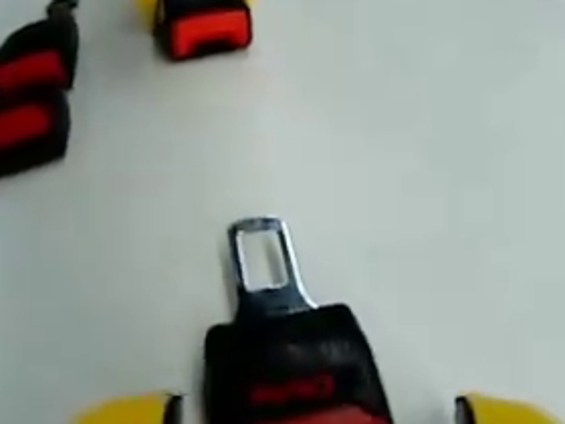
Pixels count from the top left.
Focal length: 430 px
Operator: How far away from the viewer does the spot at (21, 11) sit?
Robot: 294mm
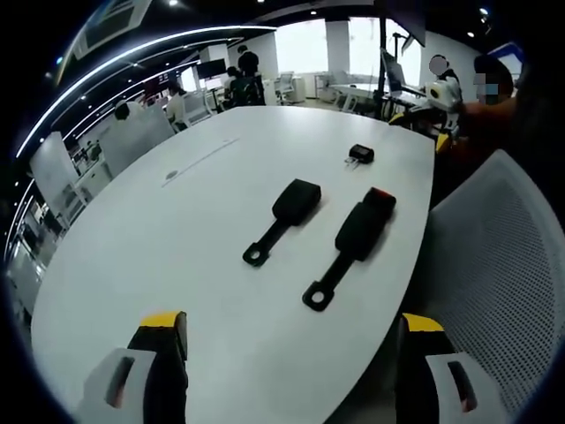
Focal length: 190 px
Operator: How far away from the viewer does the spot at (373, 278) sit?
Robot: 210mm
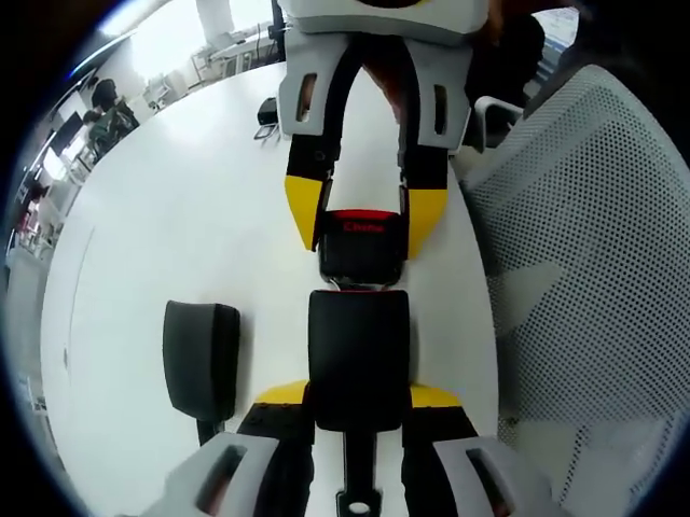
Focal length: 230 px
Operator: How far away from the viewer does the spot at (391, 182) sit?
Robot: 171mm
